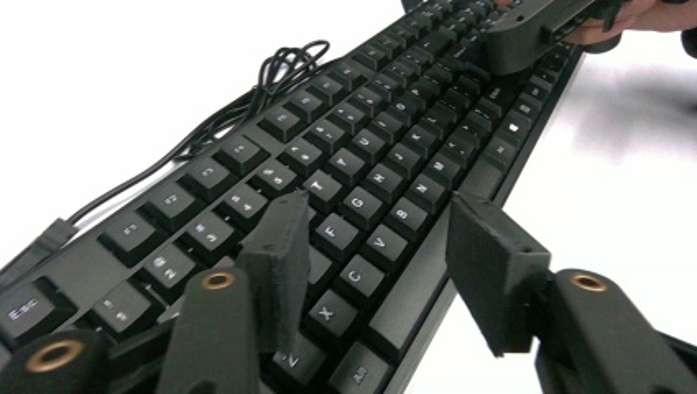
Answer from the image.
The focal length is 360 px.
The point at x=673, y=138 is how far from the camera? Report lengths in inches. 10.5 inches.
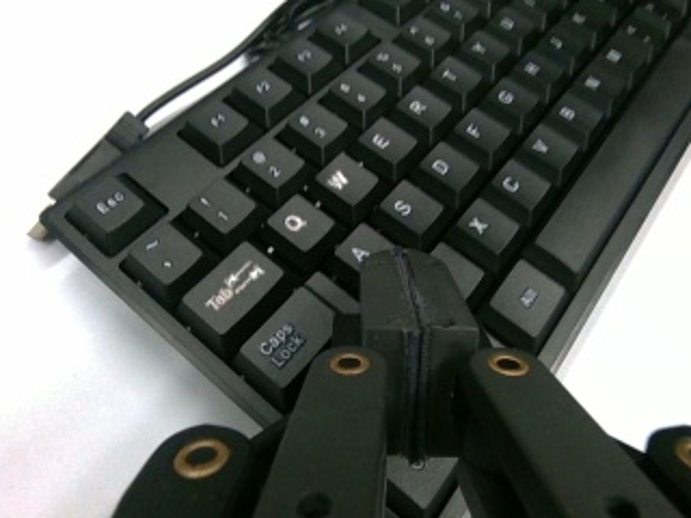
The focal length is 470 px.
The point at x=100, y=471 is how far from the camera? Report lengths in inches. 4.4 inches.
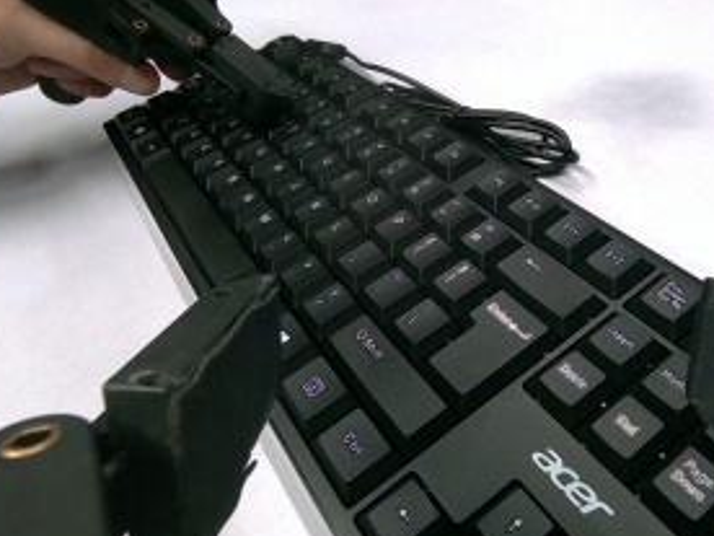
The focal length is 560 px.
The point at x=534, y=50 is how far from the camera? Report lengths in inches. 12.8 inches.
